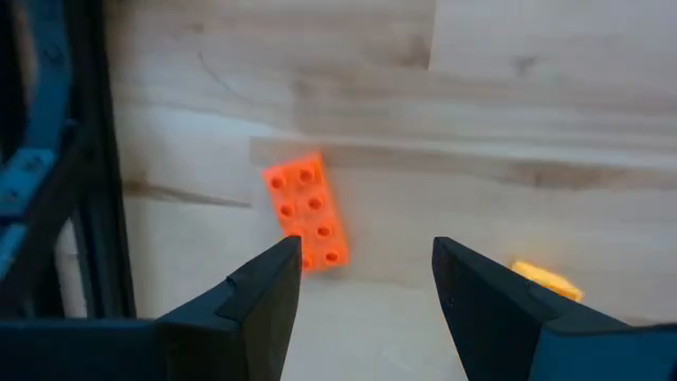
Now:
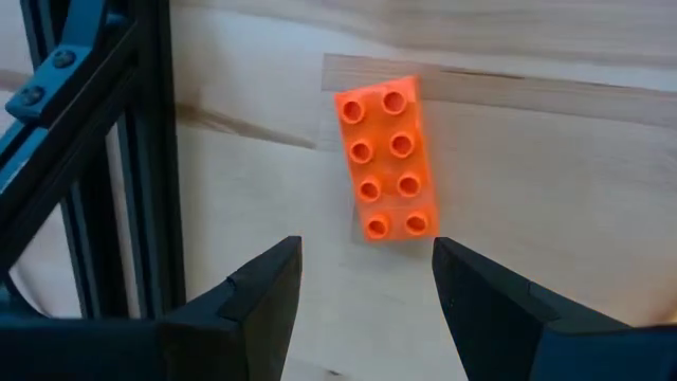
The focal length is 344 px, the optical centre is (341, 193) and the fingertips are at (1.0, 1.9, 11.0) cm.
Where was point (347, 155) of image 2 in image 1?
[276, 212]
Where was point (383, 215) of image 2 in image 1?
[307, 253]
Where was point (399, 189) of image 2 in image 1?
[317, 235]
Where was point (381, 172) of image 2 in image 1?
[303, 224]
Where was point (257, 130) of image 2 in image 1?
[197, 197]
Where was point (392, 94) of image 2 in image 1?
[305, 173]
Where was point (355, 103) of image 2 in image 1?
[279, 178]
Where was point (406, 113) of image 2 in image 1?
[316, 184]
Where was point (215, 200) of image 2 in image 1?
[163, 256]
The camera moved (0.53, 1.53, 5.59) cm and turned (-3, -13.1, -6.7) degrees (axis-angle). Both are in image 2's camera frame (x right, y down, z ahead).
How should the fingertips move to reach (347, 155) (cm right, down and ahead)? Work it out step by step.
In image 1: (276, 212)
Lens distortion: small
Corrected for the turn = (276, 212) rotated by (3, 13.1, 6.7) degrees = (355, 191)
Shift in y = 191 - 155 = 36 px
Pixels from centre = 191 - 193 = -2 px
Depth = (focal length * move down - pixels from centre * move ahead) / shift = (344 * 1.53 - (-2) * 5.59) / 36 = (526.32 - (-11.18)) / 36 = 537.5 / 36 = 14.9 cm
Right of the camera = (x - centre x) * depth / focal length = (347 - 341) * 14.9 / 344 = 0.3 cm
Down from the camera = (y - centre y) * depth / focal length = (155 - 193) * 14.9 / 344 = -1.6 cm
Offset = (right, down, depth) - fingertips = (0.3, -1.6, 14.9) - (1.0, 1.9, 11.0) = (-0.7, -3.5, 3.9) cm
Between the fingers? no
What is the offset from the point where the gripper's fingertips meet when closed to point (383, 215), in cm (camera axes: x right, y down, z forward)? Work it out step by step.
In image 1: (307, 253)
Lens distortion: small
Corrected for the turn = (307, 253) rotated by (3, 13.1, 6.7) degrees = (380, 235)
Shift in y = 235 - 215 = 20 px
Pixels from centre = 235 - 193 = 42 px
Depth = (focal length * move down - pixels from centre * move ahead) / shift = (344 * 1.53 - 42 * 5.59) / 20 = (526.32 - 234.78) / 20 = 291.54 / 20 = 14.6 cm
Right of the camera = (x - centre x) * depth / focal length = (383 - 341) * 14.6 / 344 = 1.8 cm
Down from the camera = (y - centre y) * depth / focal length = (215 - 193) * 14.6 / 344 = 0.9 cm
Offset = (right, down, depth) - fingertips = (1.8, 0.9, 14.6) - (1.0, 1.9, 11.0) = (0.8, -1.0, 3.6) cm
Between the fingers? no
